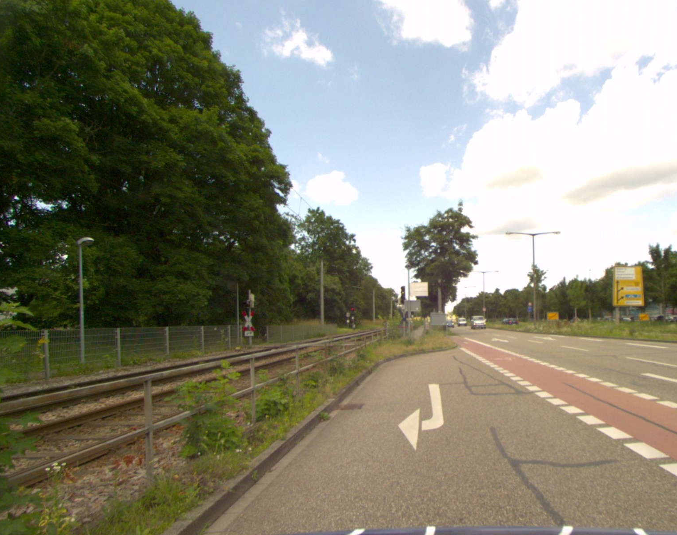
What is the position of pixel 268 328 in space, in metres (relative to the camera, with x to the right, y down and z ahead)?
(-4.98, 4.78, 32.84)

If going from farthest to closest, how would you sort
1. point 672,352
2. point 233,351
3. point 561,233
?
1. point 561,233
2. point 233,351
3. point 672,352

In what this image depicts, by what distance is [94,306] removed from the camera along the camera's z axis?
2641cm

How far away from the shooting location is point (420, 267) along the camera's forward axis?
135 ft

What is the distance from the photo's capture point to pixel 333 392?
7.98 meters

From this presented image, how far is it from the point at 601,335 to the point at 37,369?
26048mm

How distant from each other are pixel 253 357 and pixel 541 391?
14.7 m

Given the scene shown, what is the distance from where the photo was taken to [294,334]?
108 feet

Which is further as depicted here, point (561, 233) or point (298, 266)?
point (298, 266)

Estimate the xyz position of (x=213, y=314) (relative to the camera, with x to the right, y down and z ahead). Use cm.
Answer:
(-762, 317, 2864)

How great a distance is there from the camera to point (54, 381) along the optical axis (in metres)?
13.1

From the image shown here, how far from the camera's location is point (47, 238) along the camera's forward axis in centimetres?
1879

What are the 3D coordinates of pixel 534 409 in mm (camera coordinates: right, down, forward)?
(3458, 2479, 6358)

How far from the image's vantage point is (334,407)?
749cm

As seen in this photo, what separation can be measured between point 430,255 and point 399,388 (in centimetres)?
3144

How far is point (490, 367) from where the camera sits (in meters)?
12.2

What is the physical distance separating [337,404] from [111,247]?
16298mm

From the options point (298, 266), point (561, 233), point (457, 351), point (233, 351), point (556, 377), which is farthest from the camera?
point (298, 266)

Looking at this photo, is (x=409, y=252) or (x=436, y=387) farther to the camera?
(x=409, y=252)

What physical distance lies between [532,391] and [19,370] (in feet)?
55.7

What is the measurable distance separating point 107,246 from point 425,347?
14.7 meters

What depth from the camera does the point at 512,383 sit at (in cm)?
900

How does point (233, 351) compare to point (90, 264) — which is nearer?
point (90, 264)
